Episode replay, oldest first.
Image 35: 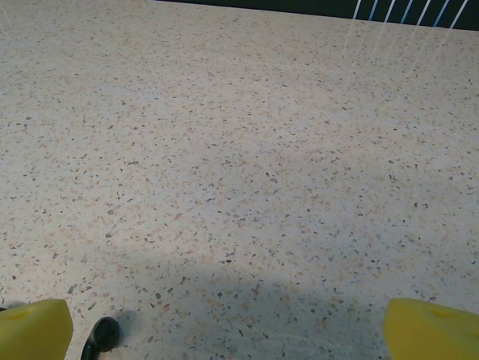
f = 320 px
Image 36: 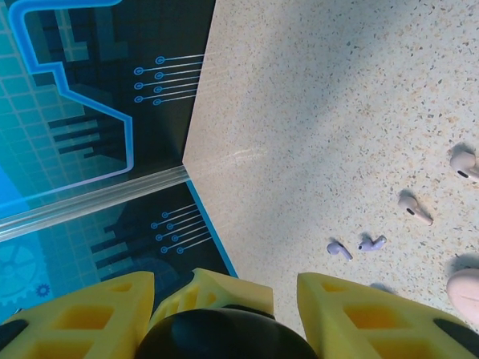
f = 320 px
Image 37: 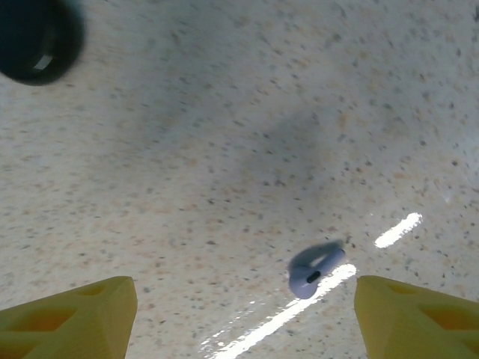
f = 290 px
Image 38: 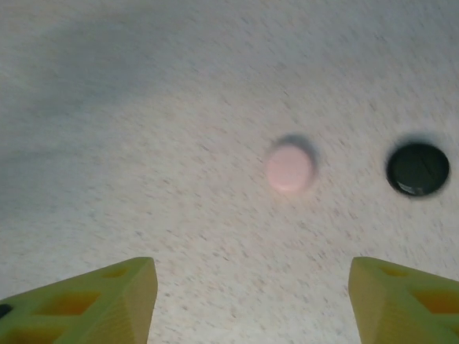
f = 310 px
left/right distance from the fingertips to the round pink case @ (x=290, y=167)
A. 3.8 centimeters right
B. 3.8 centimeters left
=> A
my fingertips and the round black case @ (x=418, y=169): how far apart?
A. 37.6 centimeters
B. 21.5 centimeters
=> B
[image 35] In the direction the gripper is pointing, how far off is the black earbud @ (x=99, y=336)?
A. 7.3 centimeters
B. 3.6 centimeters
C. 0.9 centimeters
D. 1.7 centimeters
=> B
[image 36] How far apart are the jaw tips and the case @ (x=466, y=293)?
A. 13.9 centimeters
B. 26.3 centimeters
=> B
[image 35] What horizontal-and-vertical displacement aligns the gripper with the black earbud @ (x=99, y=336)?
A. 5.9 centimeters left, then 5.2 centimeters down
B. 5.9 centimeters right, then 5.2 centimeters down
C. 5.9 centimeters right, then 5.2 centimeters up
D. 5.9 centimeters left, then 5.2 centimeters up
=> A
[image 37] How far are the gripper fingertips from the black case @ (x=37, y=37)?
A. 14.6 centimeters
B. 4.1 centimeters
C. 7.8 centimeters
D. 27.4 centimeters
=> A
